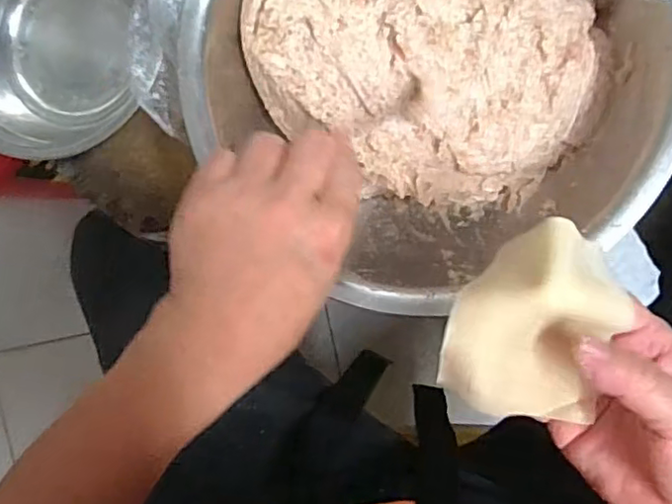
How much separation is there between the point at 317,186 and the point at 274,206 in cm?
2.8

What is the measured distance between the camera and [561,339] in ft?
0.893

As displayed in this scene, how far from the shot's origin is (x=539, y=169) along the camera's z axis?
0.383 m

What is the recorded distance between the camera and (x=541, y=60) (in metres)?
0.354

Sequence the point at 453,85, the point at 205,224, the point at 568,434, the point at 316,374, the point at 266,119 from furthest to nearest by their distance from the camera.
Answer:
the point at 316,374, the point at 266,119, the point at 453,85, the point at 568,434, the point at 205,224

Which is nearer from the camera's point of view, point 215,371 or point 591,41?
point 215,371

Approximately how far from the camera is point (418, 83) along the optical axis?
353mm

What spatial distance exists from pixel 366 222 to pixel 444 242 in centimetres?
5.2

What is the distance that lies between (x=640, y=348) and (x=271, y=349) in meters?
0.165

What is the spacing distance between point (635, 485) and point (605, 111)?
0.210 metres

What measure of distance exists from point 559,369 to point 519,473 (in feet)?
0.736

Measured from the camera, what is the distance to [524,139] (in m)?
0.355

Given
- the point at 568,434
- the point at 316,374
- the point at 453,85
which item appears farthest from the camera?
the point at 316,374

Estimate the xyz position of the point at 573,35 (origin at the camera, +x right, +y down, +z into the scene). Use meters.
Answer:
(0.133, -0.121, 0.352)

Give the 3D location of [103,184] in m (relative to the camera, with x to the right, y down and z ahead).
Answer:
(-0.170, -0.049, 0.451)

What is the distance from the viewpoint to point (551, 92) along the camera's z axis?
35.4 cm

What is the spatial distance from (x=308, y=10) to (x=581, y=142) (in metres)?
0.178

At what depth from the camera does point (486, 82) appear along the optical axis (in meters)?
0.353

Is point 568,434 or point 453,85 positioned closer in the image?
point 568,434

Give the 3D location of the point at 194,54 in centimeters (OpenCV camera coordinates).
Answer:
(-7.9, -11.0, 34.7)

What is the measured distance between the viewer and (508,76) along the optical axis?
1.163ft

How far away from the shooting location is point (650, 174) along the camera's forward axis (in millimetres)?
311
